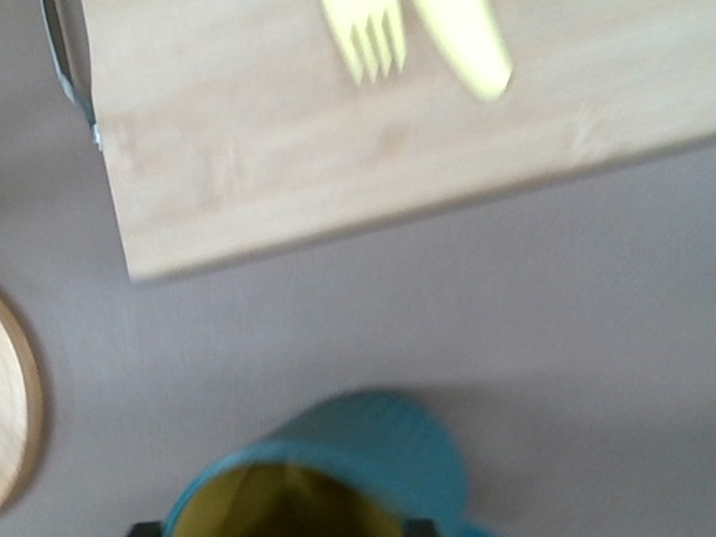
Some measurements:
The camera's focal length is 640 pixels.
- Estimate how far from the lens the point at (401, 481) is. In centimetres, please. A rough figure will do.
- That's 17 cm.
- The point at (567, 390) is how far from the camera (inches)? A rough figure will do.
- It's 9 in away.
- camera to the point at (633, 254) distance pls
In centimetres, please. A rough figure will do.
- I'd estimate 24 cm.
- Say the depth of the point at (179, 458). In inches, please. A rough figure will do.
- 11 in, roughly.
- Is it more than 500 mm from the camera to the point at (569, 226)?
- no
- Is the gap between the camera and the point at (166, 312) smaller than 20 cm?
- no
